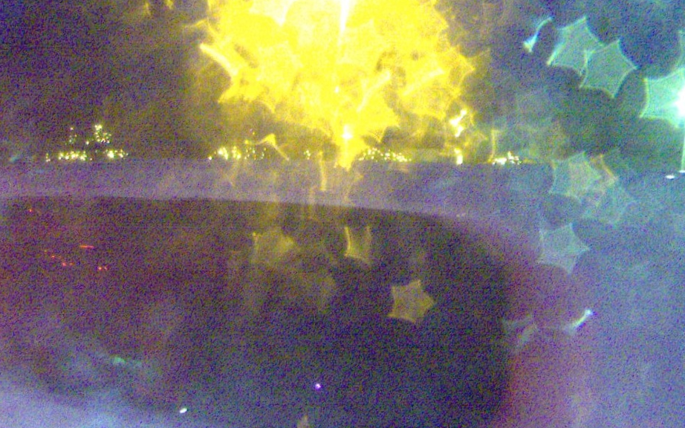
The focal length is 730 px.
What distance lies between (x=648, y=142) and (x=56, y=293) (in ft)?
4.82

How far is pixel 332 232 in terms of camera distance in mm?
1567

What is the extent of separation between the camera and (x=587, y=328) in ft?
4.10

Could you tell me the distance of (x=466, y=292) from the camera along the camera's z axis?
1366mm

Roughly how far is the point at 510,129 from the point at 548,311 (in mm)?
351

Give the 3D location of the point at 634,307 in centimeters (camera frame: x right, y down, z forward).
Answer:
(45, 14, 116)

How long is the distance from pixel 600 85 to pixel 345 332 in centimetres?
74

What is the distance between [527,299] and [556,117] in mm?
314

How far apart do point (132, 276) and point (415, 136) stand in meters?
0.82

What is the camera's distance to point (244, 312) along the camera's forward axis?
155 cm

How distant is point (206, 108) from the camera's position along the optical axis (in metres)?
1.87

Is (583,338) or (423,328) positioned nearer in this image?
(583,338)

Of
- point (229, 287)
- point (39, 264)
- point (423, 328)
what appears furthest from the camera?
point (39, 264)

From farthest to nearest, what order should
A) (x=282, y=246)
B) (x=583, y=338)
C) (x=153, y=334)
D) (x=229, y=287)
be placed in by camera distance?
(x=153, y=334) → (x=229, y=287) → (x=282, y=246) → (x=583, y=338)

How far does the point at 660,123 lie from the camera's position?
1.34 metres

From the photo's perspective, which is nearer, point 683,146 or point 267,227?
point 683,146

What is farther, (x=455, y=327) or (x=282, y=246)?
(x=282, y=246)

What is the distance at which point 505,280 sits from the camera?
4.44 ft

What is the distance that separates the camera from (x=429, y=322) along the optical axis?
4.53 feet

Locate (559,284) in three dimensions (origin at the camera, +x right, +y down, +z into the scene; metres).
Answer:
(0.38, 0.12, 1.32)

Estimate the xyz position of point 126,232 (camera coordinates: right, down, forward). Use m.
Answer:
(-0.56, 0.05, 1.86)

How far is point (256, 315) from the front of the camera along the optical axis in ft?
5.22

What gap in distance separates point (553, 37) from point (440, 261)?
18.7 inches
